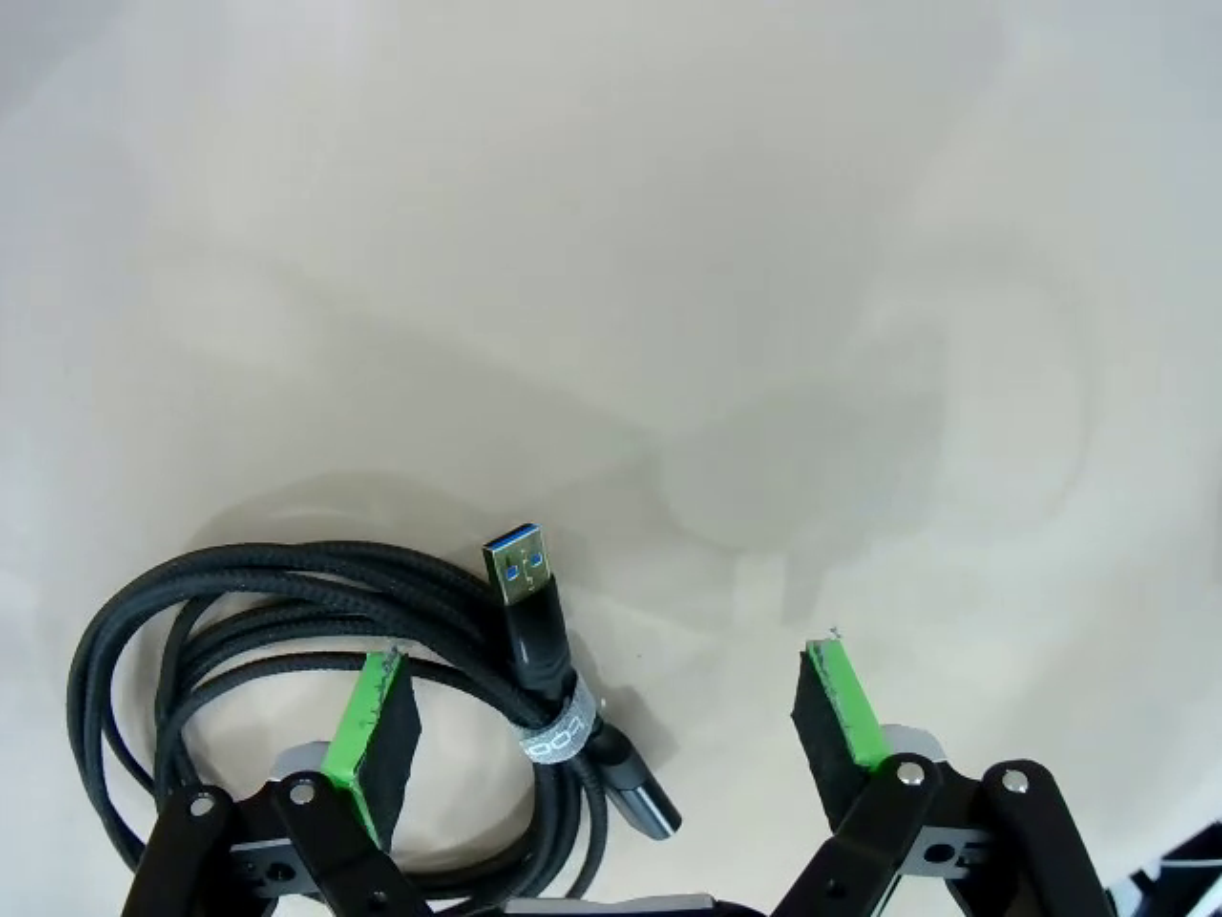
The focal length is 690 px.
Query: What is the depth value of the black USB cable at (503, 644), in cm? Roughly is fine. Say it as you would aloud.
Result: Fourteen centimetres
